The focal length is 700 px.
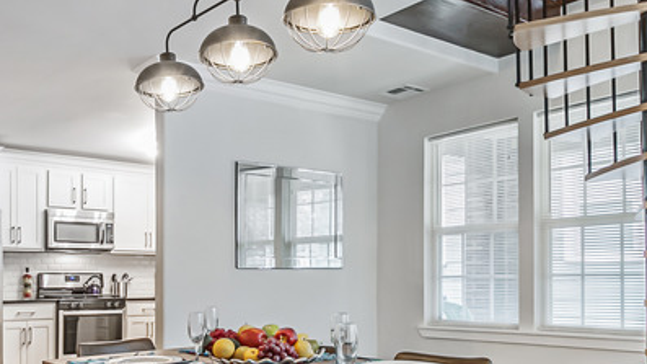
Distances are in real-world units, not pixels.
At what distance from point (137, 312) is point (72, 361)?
4440mm

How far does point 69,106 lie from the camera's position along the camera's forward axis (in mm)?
5028

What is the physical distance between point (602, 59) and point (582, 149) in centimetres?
52

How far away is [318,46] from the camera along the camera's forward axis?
2295 millimetres

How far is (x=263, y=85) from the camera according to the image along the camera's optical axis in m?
4.75

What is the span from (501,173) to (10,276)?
15.2 feet

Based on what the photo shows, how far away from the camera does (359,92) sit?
5108 mm

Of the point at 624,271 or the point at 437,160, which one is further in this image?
the point at 437,160

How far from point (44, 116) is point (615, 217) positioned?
13.1 feet

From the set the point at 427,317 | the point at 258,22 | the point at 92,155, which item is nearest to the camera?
the point at 258,22

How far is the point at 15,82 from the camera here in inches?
171

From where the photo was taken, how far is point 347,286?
204 inches

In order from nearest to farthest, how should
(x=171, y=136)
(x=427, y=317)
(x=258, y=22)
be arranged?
(x=258, y=22), (x=171, y=136), (x=427, y=317)

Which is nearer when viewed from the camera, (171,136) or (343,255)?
(171,136)

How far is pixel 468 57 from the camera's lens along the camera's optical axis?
15.2 feet

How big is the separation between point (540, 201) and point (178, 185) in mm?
2256

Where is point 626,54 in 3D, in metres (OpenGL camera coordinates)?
(1.69, 0.71, -4.24)

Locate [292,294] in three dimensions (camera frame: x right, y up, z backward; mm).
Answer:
(-220, -770, -4794)

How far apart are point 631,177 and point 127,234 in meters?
4.78

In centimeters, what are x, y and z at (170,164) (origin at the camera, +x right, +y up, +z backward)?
(-95, 11, -427)

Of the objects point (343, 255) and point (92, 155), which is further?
point (92, 155)

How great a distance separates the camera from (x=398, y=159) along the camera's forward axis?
17.7ft

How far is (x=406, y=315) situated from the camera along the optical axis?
520 cm
